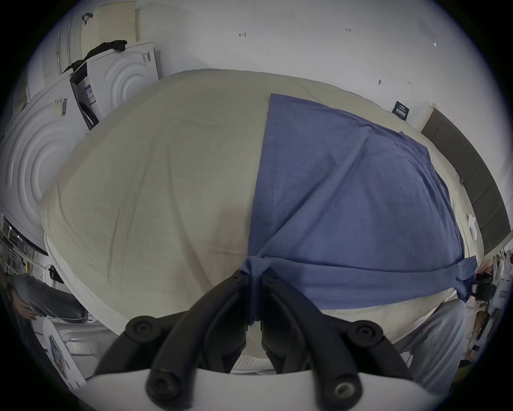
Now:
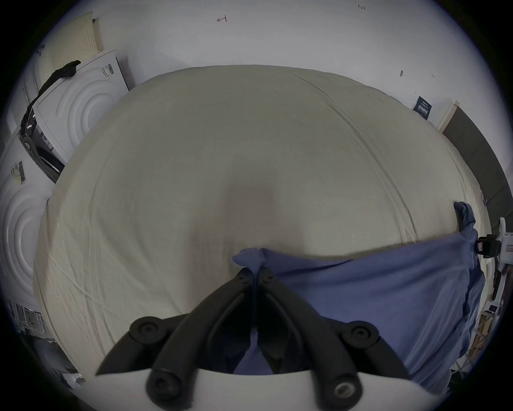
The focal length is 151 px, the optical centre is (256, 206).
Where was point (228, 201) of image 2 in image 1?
[256, 110]
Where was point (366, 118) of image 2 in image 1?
[332, 101]
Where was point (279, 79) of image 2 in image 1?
[280, 81]
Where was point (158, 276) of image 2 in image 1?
[222, 124]
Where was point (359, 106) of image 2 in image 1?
[330, 97]
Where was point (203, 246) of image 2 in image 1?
[246, 117]
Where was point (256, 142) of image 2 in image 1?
[267, 99]
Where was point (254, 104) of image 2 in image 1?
[265, 89]
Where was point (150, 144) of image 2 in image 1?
[208, 96]
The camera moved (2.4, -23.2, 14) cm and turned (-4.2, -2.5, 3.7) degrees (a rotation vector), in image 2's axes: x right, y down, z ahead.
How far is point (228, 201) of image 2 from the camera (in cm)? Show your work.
In image 1: (256, 110)
Lens distortion: too large to triangulate
Depth ~ 14.2 cm
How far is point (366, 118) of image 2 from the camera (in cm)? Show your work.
In image 1: (332, 101)
Lens distortion: too large to triangulate
Depth ~ 23.6 cm
